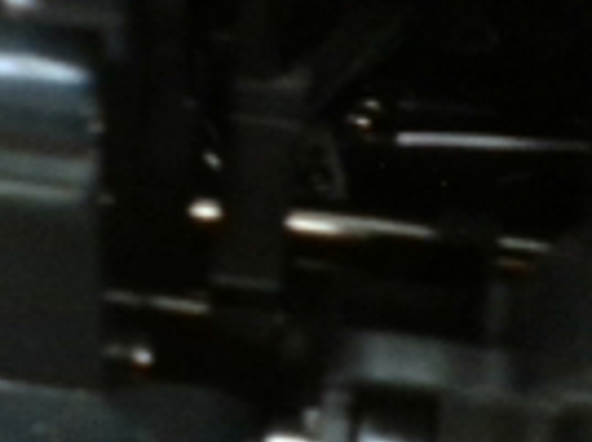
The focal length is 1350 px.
The camera is separated from the spot at pixel (214, 139) by 10.3cm.
The distance between the lens and the spot at pixel (236, 103) is 10.1cm.
The direct distance between the spot at pixel (183, 205) and the spot at pixel (514, 426) works out to 3.1cm.
Going straight from the spot at pixel (170, 373) to the spot at pixel (236, 103) covers 2.1cm.
In camera coordinates, the spot at pixel (231, 382) has a depth of 10.0cm.
The camera is separated from the spot at pixel (170, 373) by 10.2cm.
The z-distance from the camera to the spot at pixel (289, 55) is 9.9cm.
